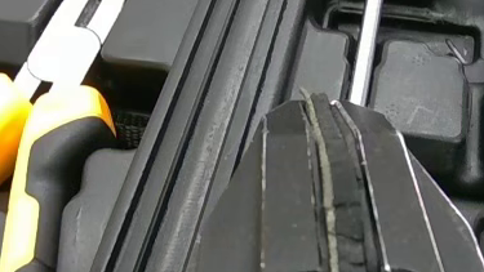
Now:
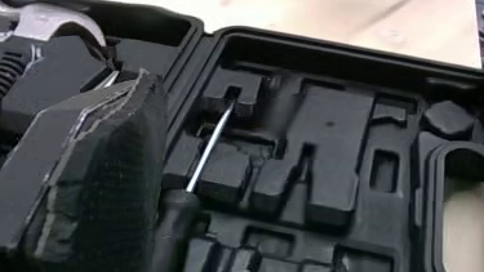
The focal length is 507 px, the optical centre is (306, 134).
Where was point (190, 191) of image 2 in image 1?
hidden
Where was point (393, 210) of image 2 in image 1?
out of view
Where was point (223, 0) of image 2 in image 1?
out of view
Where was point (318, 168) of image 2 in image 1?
out of view
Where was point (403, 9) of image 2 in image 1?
out of view
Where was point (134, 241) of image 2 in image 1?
on the gripper
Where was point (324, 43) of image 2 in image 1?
out of view
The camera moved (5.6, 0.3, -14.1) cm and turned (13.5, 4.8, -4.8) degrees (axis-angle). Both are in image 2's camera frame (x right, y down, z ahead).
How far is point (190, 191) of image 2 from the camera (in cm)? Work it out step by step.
Same point in image 1: hidden, so can't triangulate
Depth ≈ 24.3 cm
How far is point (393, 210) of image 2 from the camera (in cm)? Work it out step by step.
Same point in image 1: out of view, so can't triangulate
Depth ≈ 25.6 cm
